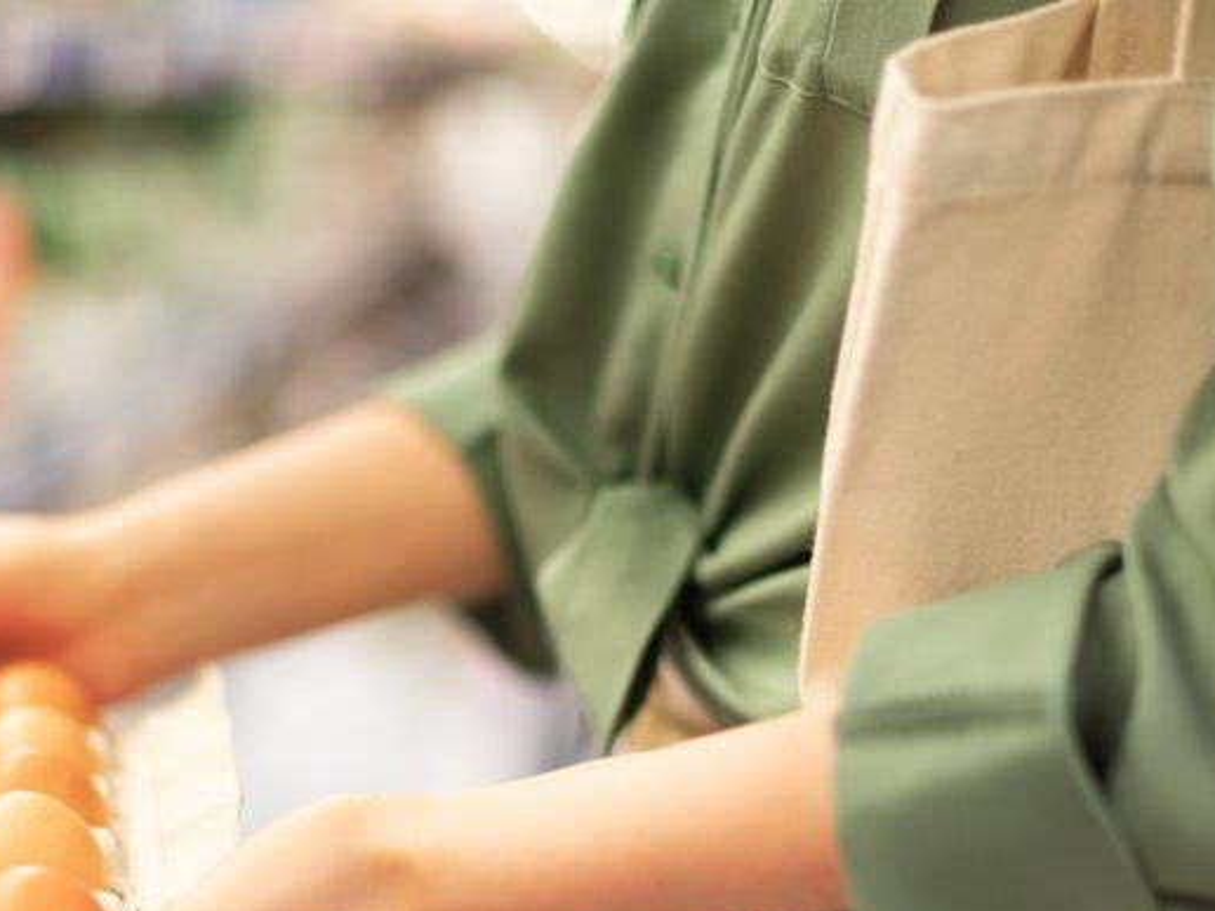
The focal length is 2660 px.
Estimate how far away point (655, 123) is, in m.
0.79
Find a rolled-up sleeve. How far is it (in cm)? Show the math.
Pixel: (474, 446)
Opposite edges: (446, 351), (533, 669)
Apparent span = sqrt((533 - 446)^2 + (669 - 351)^2) = 330 px
Real span ≈ 11.1 cm
Depth = focal length * real span / apparent span = 2660 * 11.1 / 330 = 89.5 cm
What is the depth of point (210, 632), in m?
0.87
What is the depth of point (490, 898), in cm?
63.8
